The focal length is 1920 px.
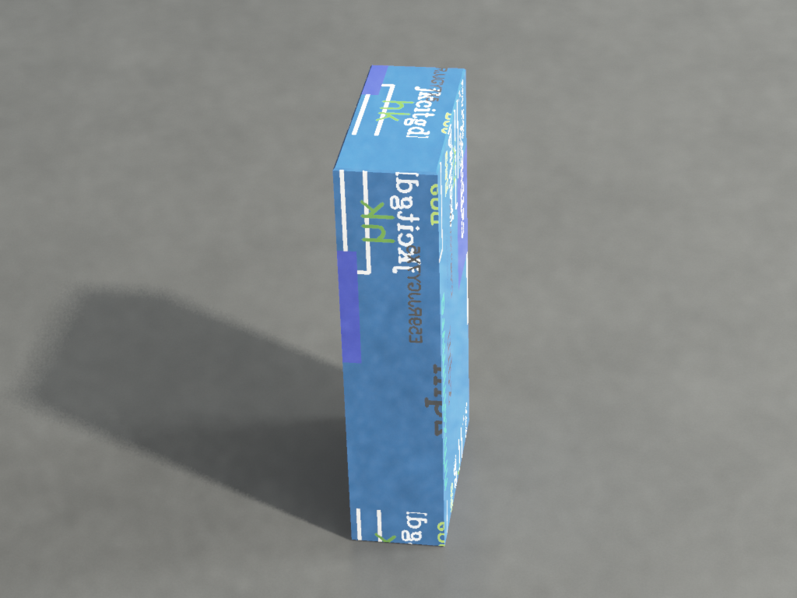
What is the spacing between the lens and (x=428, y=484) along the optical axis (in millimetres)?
779

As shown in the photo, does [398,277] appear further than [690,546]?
No

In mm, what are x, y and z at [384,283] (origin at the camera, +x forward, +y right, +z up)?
(731, -5, 6)

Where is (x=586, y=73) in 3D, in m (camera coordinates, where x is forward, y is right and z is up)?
(1.177, 0.115, 0.138)

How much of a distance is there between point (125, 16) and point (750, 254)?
19.17 inches

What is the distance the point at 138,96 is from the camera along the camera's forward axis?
3.830ft

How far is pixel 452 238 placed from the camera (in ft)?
2.504

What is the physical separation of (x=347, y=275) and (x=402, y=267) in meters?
0.022

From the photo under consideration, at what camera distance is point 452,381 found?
79.2 cm

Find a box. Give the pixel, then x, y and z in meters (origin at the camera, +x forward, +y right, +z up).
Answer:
(404, 300), at (0.734, 0.002, -0.001)

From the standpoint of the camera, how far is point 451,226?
2.487 ft

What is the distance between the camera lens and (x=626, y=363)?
0.908 metres

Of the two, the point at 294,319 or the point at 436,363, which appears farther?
the point at 294,319

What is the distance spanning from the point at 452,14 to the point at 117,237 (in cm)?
33.7

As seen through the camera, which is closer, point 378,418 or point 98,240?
point 378,418

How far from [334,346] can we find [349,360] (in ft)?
0.572

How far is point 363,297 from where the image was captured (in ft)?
2.414

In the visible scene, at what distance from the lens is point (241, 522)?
0.813 metres
